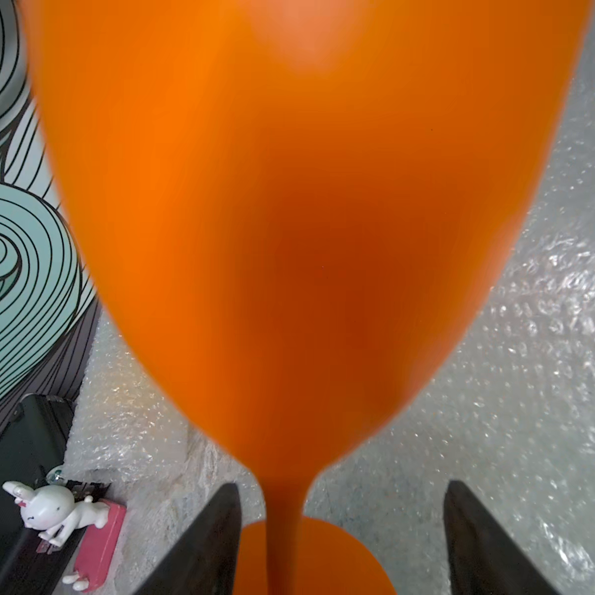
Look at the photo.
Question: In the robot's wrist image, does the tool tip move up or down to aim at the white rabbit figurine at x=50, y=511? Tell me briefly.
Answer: Down, in the image.

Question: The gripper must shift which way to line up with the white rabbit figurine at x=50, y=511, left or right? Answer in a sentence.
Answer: It's left for the white rabbit figurine at x=50, y=511.

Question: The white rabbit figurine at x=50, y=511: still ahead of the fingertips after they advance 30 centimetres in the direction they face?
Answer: no

